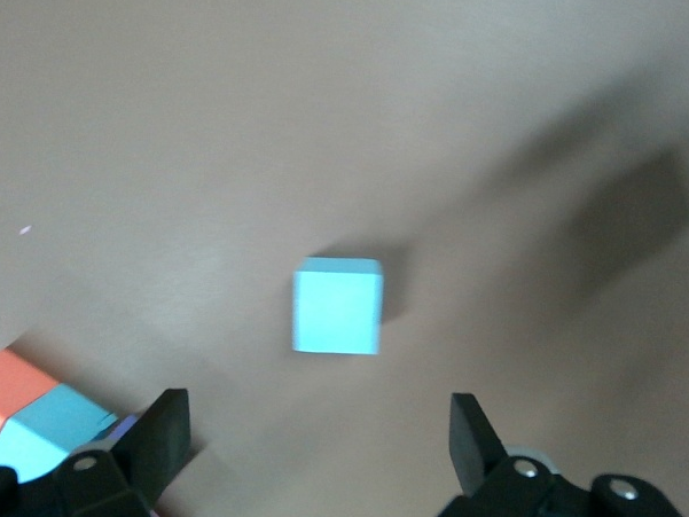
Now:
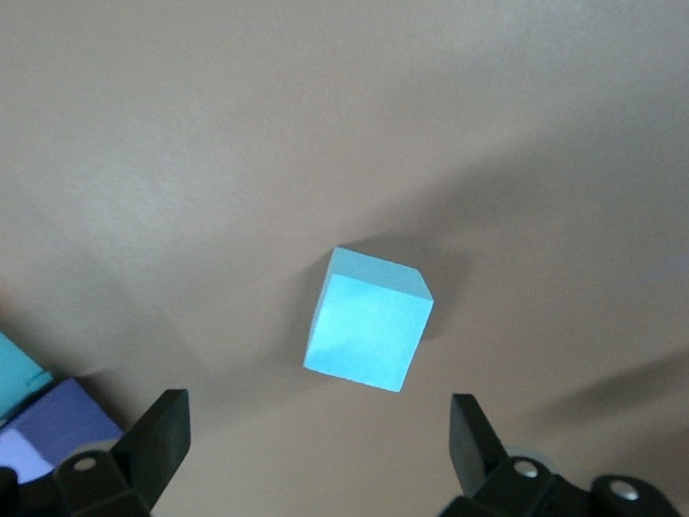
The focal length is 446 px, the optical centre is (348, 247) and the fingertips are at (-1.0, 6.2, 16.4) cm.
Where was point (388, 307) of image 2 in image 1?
[348, 287]
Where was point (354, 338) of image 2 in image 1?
[328, 317]
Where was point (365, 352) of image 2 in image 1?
[339, 326]
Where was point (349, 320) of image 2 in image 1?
[320, 304]
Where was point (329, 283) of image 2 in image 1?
[300, 281]
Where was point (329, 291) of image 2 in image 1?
[301, 287]
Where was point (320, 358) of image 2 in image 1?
[305, 339]
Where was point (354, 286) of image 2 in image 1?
[316, 277]
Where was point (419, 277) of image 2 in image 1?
[372, 263]
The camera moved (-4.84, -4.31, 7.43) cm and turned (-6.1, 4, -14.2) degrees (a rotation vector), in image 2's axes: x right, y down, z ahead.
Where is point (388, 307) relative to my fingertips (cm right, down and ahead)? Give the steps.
Match in image 1: (348, 287)
Lens distortion: small
Corrected for the turn = (348, 287) rotated by (6.1, -4, 14.2) degrees = (313, 235)
Parallax in x = 313 - 388 = -75 px
Pixels from centre = 313 - 348 = -35 px
Depth = (focal length * move right - pixels from centre * move ahead) / parallax = (446 * (-4.84) - (-35) * 7.43) / (-75) = (-2158.64 - (-260.05)) / (-75) = -1898.59 / (-75) = 25.3 cm
Right of the camera = (x - centre x) * depth / focal length = (388 - 348) * 25.3 / 446 = 2.3 cm
Down from the camera = (y - centre y) * depth / focal length = (307 - 247) * 25.3 / 446 = 3.4 cm
Offset = (right, down, depth) - fingertips = (2.3, 3.4, 25.3) - (-1.0, 6.2, 16.4) = (3.3, -2.8, 8.9) cm
Between the fingers? no
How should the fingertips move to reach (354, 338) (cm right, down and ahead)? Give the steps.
Match in image 1: (328, 317)
Lens distortion: small
Corrected for the turn = (328, 317) rotated by (6.1, -4, 14.2) degrees = (287, 259)
Parallax in y = 259 - 338 = -79 px
Pixels from centre = 259 - 247 = 12 px
Depth = (focal length * move down - pixels from centre * move ahead) / parallax = (446 * (-4.31) - 12 * 7.43) / (-79) = (-1922.26 - 89.16) / (-79) = -2011.42 / (-79) = 25.5 cm
Right of the camera = (x - centre x) * depth / focal length = (354 - 348) * 25.5 / 446 = 0.3 cm
Down from the camera = (y - centre y) * depth / focal length = (338 - 247) * 25.5 / 446 = 5.2 cm
Offset = (right, down, depth) - fingertips = (0.3, 5.2, 25.5) - (-1.0, 6.2, 16.4) = (1.3, -1.0, 9.1) cm
Between the fingers? no
